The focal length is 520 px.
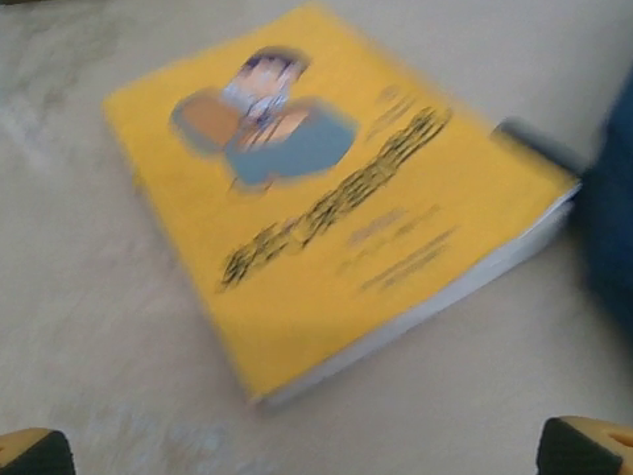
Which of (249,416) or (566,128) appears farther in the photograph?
(566,128)

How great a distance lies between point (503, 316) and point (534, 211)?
4.2 cm

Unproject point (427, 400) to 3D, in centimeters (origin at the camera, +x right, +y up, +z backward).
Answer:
(4.0, -5.9, -18.5)

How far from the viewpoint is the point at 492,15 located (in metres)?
0.332

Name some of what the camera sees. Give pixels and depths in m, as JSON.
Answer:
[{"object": "yellow book", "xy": [329, 193], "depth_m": 0.226}]

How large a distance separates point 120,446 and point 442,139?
0.182 meters

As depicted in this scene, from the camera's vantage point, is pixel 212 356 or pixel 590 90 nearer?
pixel 212 356

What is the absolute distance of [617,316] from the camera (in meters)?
0.193

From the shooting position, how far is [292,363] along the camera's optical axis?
180 mm

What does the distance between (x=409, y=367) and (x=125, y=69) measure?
0.271 metres

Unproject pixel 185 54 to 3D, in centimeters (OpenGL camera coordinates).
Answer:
(-8.8, 12.1, -34.2)

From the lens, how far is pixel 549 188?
199 millimetres

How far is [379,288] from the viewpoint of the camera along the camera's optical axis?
7.59 inches

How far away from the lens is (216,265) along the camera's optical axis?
212 mm

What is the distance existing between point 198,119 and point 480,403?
0.193m

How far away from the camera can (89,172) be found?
27.9 cm

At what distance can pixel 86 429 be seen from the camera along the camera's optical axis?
0.189 m

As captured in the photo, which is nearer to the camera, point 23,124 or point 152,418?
point 152,418
